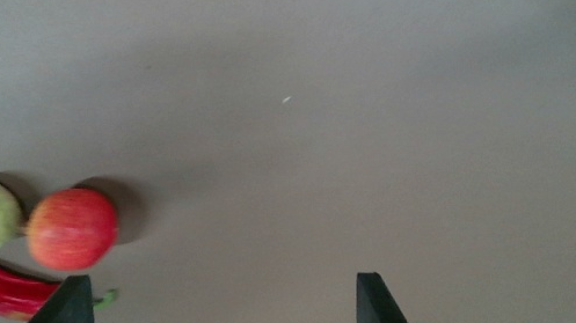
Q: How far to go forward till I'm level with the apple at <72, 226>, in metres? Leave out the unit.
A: 0.232
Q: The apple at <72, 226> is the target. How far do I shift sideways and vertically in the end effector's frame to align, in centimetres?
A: 15.0 to the left, 6.4 down
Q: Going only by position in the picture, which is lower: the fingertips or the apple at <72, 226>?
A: the fingertips
